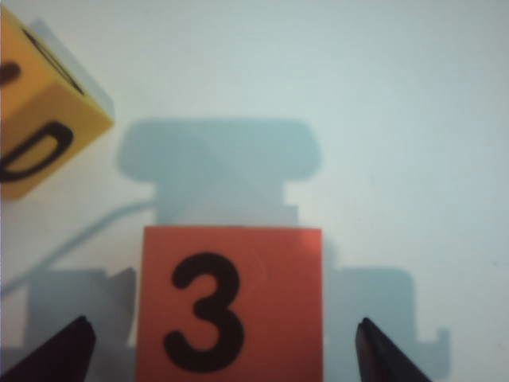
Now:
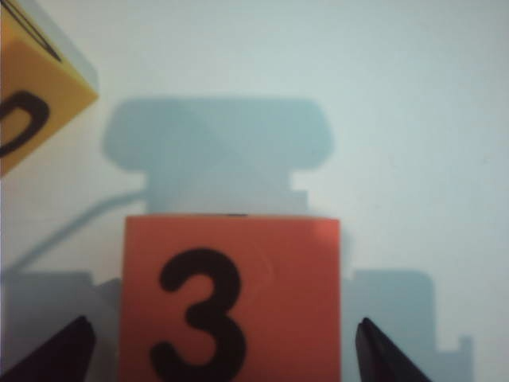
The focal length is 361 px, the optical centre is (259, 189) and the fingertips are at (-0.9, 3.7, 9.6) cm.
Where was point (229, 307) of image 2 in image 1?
[230, 302]
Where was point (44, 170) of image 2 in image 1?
[66, 187]
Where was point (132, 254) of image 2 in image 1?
[148, 257]
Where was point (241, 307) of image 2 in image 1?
[240, 302]
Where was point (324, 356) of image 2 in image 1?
[309, 343]
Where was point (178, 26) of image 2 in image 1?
[185, 59]
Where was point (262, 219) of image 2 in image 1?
[257, 228]
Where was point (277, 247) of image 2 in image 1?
[270, 251]
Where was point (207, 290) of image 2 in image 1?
[212, 288]
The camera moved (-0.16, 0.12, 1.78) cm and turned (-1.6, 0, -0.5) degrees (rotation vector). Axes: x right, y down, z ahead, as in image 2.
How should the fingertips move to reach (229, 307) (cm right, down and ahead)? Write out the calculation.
In image 1: (230, 302)
Lens distortion: small
Without the rotation = (230, 302) rotated by (1.6, 0, 0.5) degrees = (229, 291)
Shift in y = 291 − 307 = -16 px
Pixels from centre = 291 − 189 = 102 px
Depth = (focal length × move down − pixels from centre × move ahead) / shift = (361 × 0.12 − 102 × 1.78) / (-16) = (43.32 − 181.56) / (-16) = -138.24 / (-16) = 8.6 cm
Right of the camera = (x − centre x) × depth / focal length = (229 − 259) × 8.6 / 361 = -0.7 cm
Down from the camera = (y − centre y) × depth / focal length = (307 − 189) × 8.6 / 361 = 2.8 cm
From the fingertips = (right, down, depth) − fingertips = (-0.7, 2.8, 8.6) − (-0.9, 3.7, 9.6) = (0.2, -0.9, -1.0) cm
Between the fingers? maybe
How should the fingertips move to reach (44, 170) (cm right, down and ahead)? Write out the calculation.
In image 1: (66, 187)
Lens distortion: small
Without the rotation = (66, 187) rotated by (1.6, 0, 0.5) degrees = (66, 175)
Shift in x = 66 − 44 = 22 px
Pixels from centre = 66 − 259 = -193 px
Depth = (focal length × move right − pixels from centre × move ahead) / shift = (361 × (-0.16) − (-193) × 1.78) / 22 = (-57.76 − (-343.54)) / 22 = 285.78 / 22 = 13.0 cm
Right of the camera = (x − centre x) × depth / focal length = (44 − 259) × 13.0 / 361 = -7.7 cm
Down from the camera = (y − centre y) × depth / focal length = (170 − 189) × 13.0 / 361 = -0.7 cm
From the fingertips = (right, down, depth) − fingertips = (-7.7, -0.7, 13.0) − (-0.9, 3.7, 9.6) = (-6.8, -4.4, 3.4) cm
Between the fingers? no
